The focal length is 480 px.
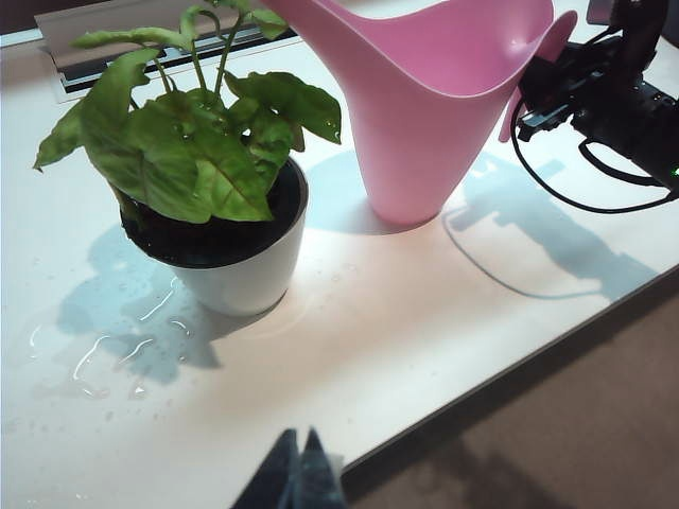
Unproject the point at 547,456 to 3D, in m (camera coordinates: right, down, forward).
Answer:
(0.346, 0.348, 0.840)

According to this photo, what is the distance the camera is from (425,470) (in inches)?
30.05

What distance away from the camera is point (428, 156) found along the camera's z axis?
1.360ft

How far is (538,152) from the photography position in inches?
24.47

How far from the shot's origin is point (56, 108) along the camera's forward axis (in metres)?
0.616

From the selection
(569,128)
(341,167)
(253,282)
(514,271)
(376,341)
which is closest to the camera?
(253,282)

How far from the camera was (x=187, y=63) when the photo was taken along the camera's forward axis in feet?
2.275

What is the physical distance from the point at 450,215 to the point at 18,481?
466 millimetres

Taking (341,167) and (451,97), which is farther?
(341,167)

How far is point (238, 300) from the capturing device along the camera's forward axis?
1.351ft

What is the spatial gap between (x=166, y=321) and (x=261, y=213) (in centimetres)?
24.0

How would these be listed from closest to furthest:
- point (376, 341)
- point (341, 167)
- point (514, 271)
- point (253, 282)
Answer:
point (253, 282), point (376, 341), point (514, 271), point (341, 167)

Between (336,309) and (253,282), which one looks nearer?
(253,282)

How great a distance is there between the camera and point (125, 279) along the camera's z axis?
47.6 centimetres

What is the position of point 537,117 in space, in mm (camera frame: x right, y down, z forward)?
(163, -120, 418)

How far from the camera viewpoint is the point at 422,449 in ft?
2.568

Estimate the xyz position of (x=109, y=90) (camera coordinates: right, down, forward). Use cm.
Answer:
(-11.0, -7.6, 22.4)

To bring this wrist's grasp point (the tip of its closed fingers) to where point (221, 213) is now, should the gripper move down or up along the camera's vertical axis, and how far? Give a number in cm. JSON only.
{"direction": "up", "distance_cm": 6.1}

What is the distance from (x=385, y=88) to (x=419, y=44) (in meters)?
0.122

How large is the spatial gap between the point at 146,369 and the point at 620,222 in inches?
20.77

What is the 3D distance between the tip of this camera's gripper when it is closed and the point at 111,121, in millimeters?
195

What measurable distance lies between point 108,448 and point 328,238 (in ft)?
0.909

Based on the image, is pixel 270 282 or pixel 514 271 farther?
pixel 514 271

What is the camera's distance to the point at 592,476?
83.0cm

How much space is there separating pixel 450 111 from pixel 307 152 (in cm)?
26.5

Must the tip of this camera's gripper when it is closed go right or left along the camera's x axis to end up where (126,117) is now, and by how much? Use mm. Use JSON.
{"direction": "left", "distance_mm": 95}

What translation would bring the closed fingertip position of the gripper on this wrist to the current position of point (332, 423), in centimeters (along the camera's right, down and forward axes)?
(-0.4, 10.4, 31.2)
